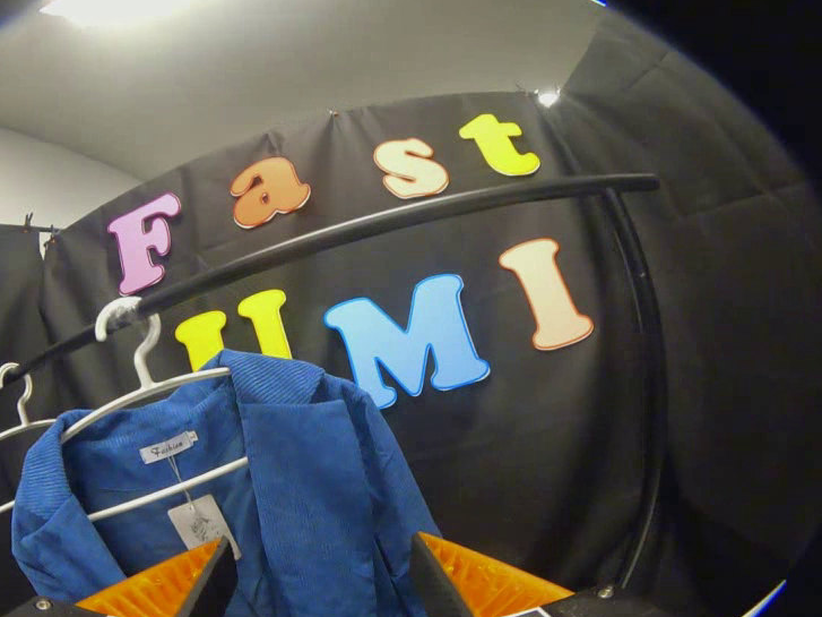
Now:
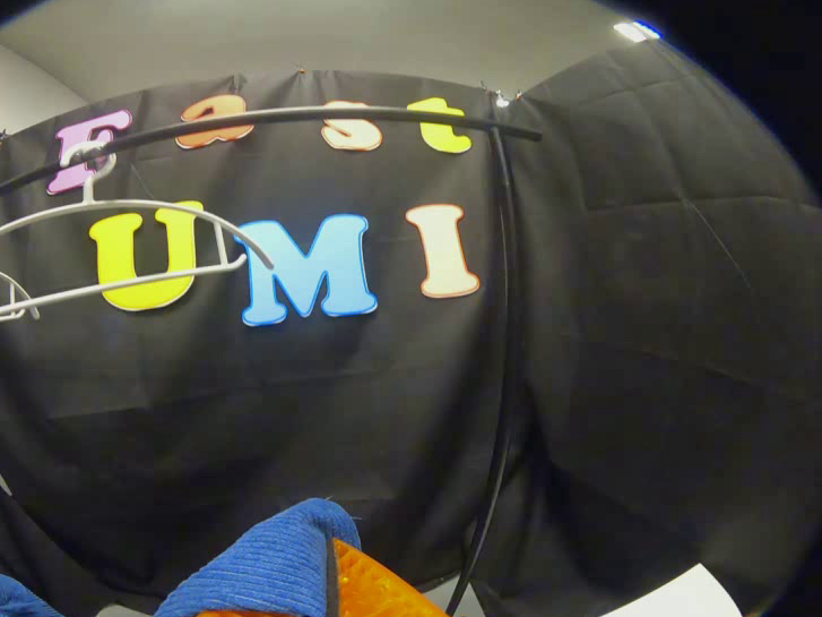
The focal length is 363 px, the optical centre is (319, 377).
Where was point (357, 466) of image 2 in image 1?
[490, 537]
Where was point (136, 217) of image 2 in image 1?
[219, 315]
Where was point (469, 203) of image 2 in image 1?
[561, 232]
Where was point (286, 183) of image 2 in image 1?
[364, 251]
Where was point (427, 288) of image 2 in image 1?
[539, 340]
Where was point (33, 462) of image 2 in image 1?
hidden
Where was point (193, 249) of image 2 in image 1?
[286, 341]
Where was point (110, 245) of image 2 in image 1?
[199, 347]
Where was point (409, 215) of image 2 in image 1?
[503, 260]
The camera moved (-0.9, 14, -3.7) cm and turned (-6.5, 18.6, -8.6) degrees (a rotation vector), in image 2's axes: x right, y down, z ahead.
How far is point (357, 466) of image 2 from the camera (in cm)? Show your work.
Same point in image 1: (490, 537)
Lens distortion: too large to triangulate
Estimated depth ≈ 98.4 cm
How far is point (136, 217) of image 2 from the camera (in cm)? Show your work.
Same point in image 1: (219, 315)
Lens distortion: too large to triangulate
Estimated depth ≈ 80.8 cm
